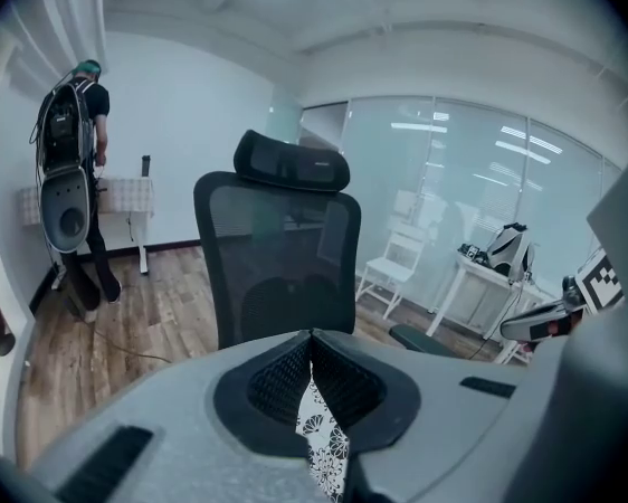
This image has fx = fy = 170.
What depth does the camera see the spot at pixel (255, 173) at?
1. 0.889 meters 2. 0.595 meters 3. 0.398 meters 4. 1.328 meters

3.

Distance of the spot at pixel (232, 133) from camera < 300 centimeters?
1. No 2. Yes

2.

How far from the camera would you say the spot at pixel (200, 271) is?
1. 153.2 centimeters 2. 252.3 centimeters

1.

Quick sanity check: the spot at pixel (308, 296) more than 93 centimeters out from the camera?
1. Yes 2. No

2.

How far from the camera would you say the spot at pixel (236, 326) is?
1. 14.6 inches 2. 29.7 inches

1.

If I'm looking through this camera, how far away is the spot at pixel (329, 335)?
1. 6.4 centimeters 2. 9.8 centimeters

2.

